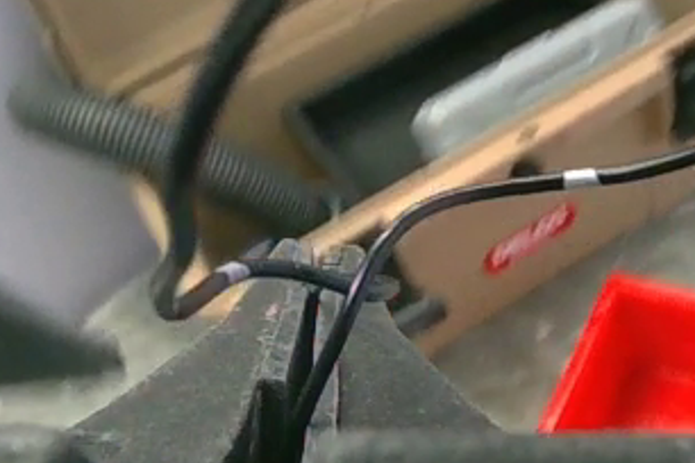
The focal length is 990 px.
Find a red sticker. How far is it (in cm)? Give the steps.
Pixel: (555, 221)
Endpoints: (484, 267), (574, 210)
Span in the image = sqrt((574 - 484)**2 + (267 - 210)**2) = 107 px
Actual span ~ 7.5 cm
Depth = focal length * actual span / span in the image = 990 * 7.5 / 107 = 69.4 cm
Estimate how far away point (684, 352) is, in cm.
62.3
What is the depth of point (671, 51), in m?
0.63
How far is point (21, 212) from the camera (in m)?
0.80
